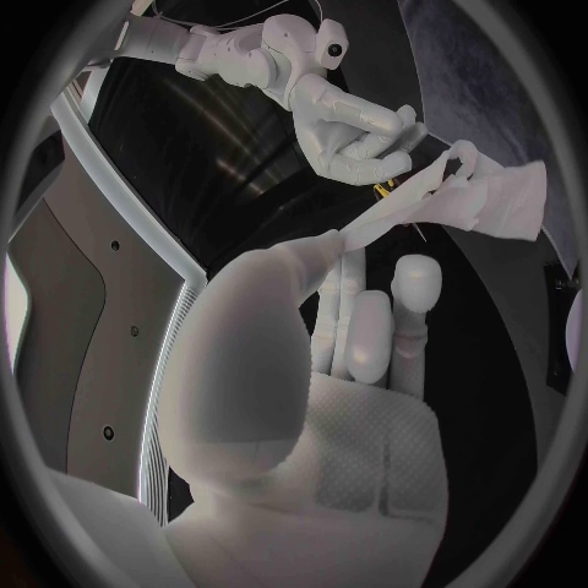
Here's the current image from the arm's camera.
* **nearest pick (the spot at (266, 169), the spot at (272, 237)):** the spot at (266, 169)
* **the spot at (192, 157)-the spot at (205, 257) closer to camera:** the spot at (192, 157)
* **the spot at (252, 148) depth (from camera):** 85.7 centimetres
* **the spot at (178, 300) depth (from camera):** 116.5 centimetres
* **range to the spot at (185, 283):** 126.1 centimetres
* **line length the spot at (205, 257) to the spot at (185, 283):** 27.9 centimetres
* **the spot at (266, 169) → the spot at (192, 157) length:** 50.5 centimetres
